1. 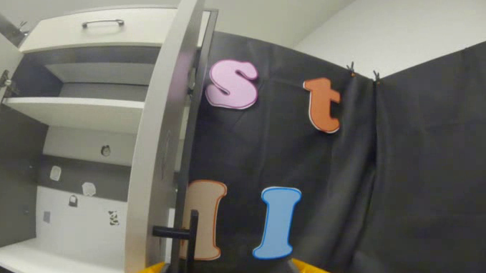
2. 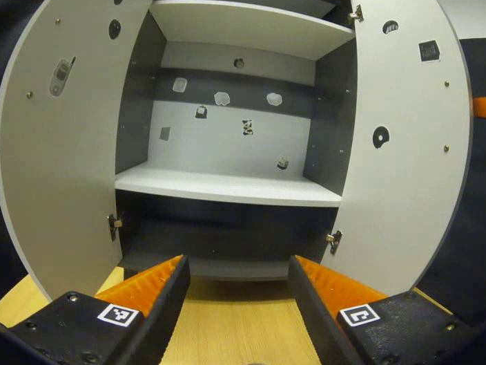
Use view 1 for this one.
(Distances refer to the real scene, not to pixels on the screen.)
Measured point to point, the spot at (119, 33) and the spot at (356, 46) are 1364 millimetres apart.
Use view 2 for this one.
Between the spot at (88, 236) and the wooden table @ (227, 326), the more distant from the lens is the wooden table @ (227, 326).
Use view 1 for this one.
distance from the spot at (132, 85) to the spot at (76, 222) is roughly 538 millimetres
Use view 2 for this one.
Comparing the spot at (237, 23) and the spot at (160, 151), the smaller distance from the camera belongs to the spot at (237, 23).
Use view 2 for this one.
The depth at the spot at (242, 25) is 403 millimetres.
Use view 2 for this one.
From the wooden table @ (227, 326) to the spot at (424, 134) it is 545 millimetres.
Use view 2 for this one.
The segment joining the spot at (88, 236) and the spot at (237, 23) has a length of 586 millimetres.
